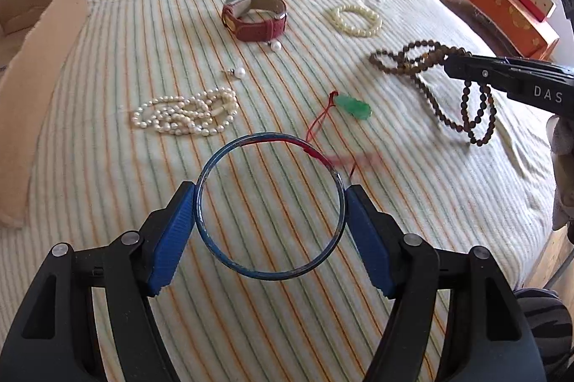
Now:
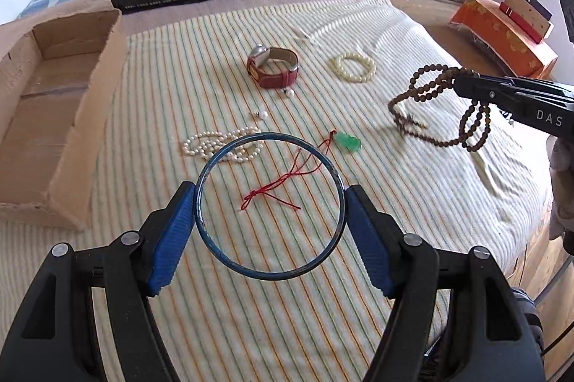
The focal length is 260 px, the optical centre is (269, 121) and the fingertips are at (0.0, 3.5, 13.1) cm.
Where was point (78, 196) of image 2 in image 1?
[8, 185]
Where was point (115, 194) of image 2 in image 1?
[53, 180]
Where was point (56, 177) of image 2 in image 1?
out of view
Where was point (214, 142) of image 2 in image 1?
[172, 110]
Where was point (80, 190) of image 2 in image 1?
[11, 177]
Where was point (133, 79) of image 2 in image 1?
[89, 42]
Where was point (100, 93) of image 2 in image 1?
[41, 57]
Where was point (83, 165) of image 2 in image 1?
[13, 145]
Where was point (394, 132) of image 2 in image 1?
[409, 96]
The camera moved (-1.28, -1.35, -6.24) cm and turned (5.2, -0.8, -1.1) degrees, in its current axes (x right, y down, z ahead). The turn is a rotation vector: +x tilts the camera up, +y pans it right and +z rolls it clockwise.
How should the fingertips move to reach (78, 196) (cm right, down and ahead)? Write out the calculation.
In image 1: (8, 185)
Lens distortion: too large to triangulate
Depth ≈ 15.1 cm
Right of the camera ≈ -14.5 cm
Down from the camera ≈ 5.8 cm
From the fingertips = (right, down, depth) - fingertips = (-14.5, 5.8, 15.1) - (0.0, 3.5, 13.1) = (-14.5, 2.3, 2.0) cm
Is that point where the fingertips would close? no
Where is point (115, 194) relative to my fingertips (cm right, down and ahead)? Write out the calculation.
In image 1: (53, 180)
Lens distortion: too large to triangulate
Depth ≈ 18.4 cm
Right of the camera ≈ -13.0 cm
Down from the camera ≈ 6.3 cm
From the fingertips = (right, down, depth) - fingertips = (-13.0, 6.3, 18.4) - (0.0, 3.5, 13.1) = (-13.0, 2.8, 5.3) cm
Is that point where the fingertips would close? no
